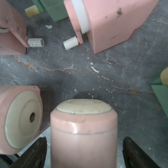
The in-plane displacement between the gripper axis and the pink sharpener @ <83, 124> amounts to 0 cm left and 4 cm up.
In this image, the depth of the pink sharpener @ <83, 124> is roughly 6 cm.
